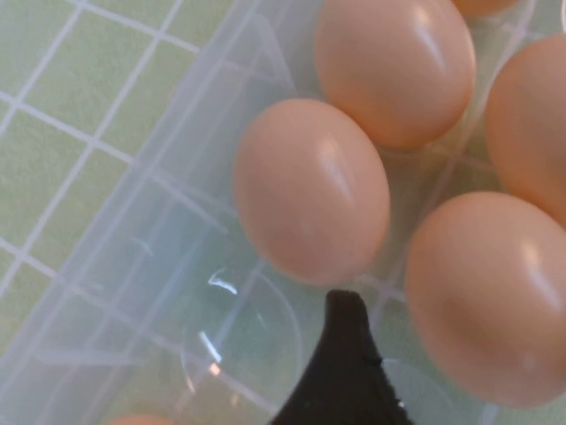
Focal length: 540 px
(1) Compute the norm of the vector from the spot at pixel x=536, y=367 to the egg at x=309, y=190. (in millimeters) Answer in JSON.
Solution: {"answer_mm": 64}
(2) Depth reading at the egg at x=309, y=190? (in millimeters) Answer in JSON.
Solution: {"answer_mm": 134}
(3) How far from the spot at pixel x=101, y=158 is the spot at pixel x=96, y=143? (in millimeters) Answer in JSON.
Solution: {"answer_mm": 6}
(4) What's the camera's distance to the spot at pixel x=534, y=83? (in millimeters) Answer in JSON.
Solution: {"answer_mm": 132}
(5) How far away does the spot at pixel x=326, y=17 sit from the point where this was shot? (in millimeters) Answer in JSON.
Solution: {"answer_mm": 150}
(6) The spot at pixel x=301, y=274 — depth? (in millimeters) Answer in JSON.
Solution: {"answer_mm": 142}
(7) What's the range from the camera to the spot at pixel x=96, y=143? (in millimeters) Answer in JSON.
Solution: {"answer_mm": 200}
